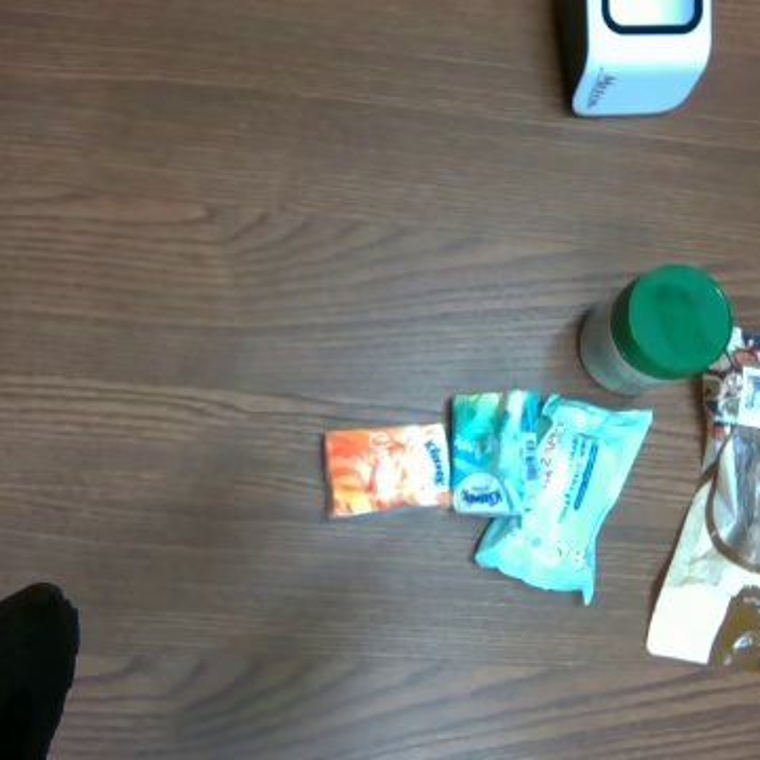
Would a move to the left bring the gripper in line with the orange packet at 387,463?
Answer: Yes.
Please report the left/right offset of the jar at 655,336 from the gripper. Report lengths in mm. Use signs: + is right.
Answer: +124
Camera distance of the jar at 655,336, in mm?
Answer: 394
What forward advance puts the fingertips level with the orange packet at 387,463, in mm?
Answer: 278
